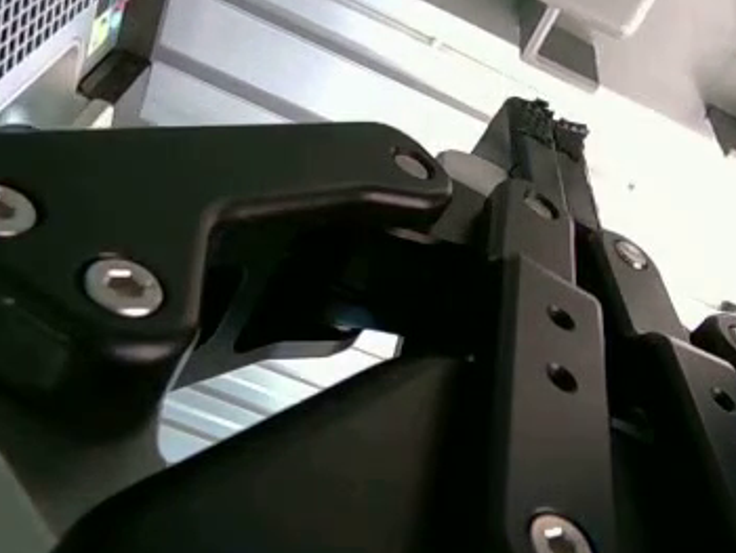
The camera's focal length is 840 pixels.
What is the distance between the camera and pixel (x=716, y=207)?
389 millimeters.

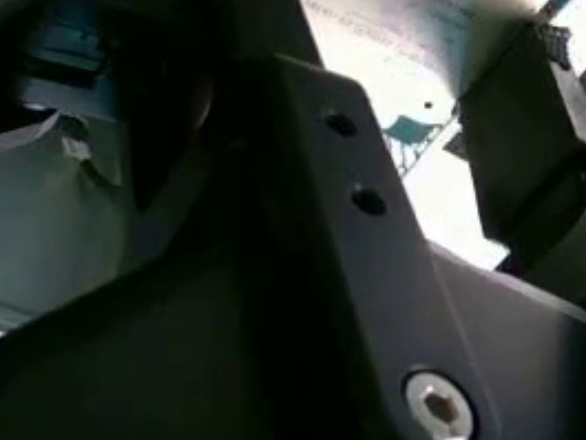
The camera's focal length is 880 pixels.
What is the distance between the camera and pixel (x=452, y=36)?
154 millimeters.

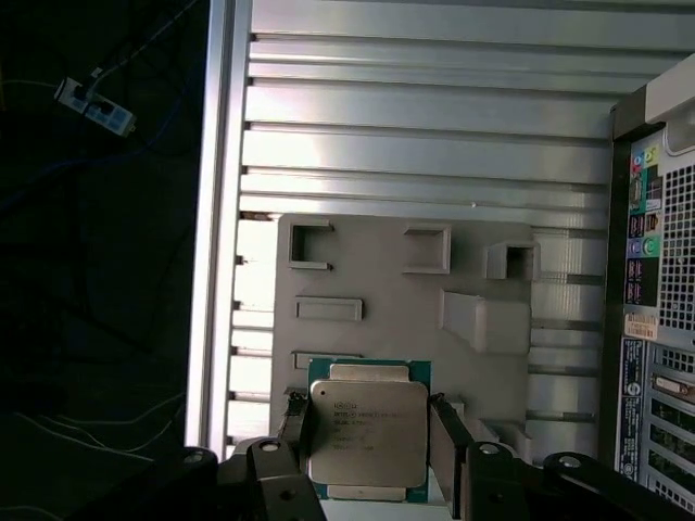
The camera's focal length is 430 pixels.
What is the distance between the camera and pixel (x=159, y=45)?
1242 millimeters.

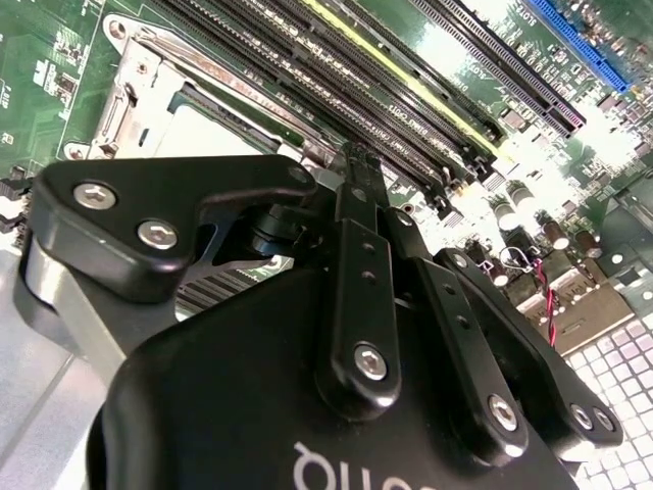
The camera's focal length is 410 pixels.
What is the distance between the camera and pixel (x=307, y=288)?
88 millimeters.

